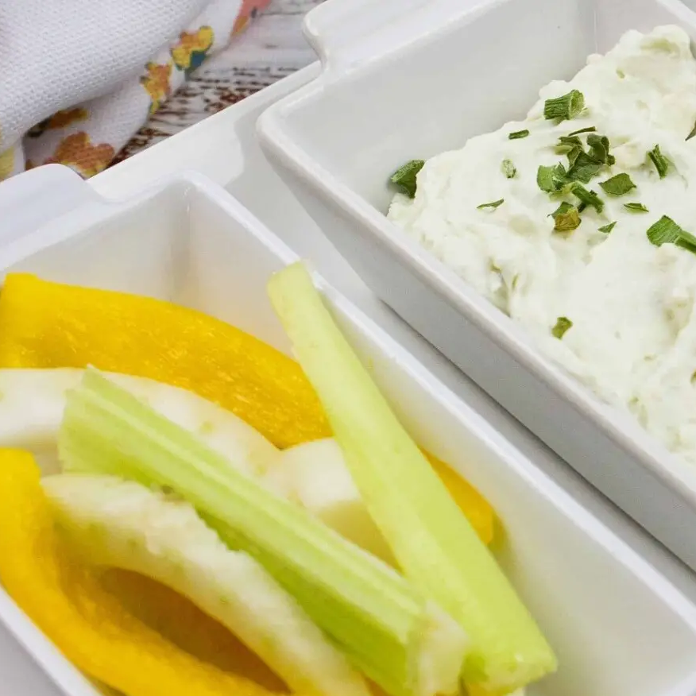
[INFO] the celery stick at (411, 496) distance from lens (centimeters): 30
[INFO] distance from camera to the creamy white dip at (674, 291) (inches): 13
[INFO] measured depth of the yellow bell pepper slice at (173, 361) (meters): 0.32
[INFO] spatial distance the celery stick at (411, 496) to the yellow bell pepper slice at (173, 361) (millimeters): 55
